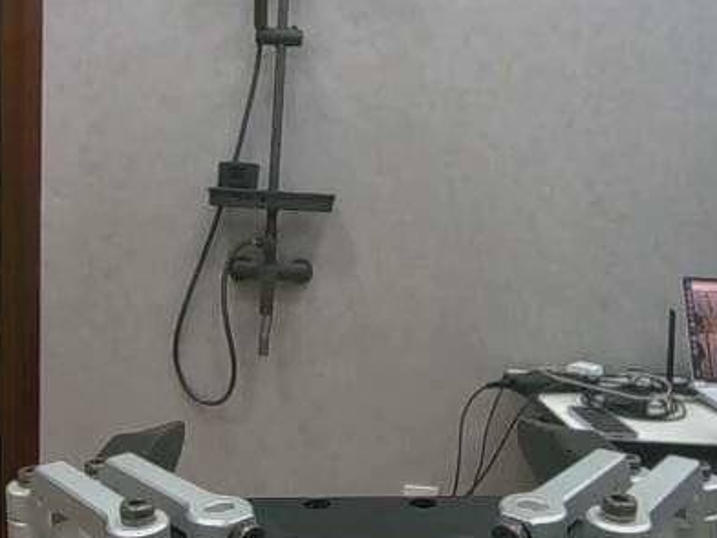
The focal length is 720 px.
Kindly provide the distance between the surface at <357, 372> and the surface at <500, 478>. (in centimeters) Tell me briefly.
The estimated distance from the surface at <500, 478> to the surface at <357, 372> is 43.4 centimeters.
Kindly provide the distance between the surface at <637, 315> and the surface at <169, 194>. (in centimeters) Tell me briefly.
The estimated distance from the surface at <169, 194> to the surface at <637, 315> is 117.1 centimeters.
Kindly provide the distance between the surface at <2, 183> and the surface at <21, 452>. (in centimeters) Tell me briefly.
The estimated distance from the surface at <21, 452> to the surface at <2, 183> is 34.3 centimeters.
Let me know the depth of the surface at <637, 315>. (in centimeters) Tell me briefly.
From the lens, the surface at <637, 315> is about 179.1 centimeters away.
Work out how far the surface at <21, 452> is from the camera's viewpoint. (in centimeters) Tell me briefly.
The distance between the lens and the surface at <21, 452> is 89.3 centimeters.
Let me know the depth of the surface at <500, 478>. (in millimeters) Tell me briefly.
The camera sees the surface at <500, 478> at a depth of 1773 millimeters.
